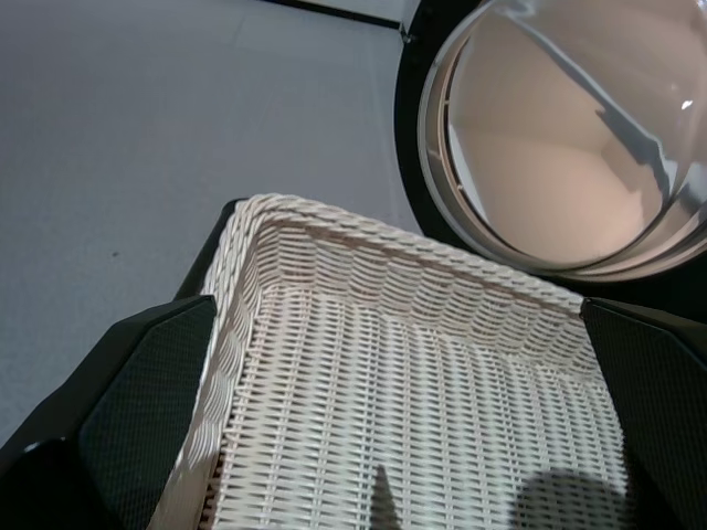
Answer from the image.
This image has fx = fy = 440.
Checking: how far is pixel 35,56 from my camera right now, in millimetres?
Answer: I'd say 1041 mm.
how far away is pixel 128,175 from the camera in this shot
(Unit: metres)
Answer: 0.837 m, roughly.
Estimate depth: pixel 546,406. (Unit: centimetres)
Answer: Looks like 31.9 cm.
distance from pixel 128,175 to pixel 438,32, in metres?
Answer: My estimate is 0.657 m.
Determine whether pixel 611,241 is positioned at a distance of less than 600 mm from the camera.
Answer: Yes.
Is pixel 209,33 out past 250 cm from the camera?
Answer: No.
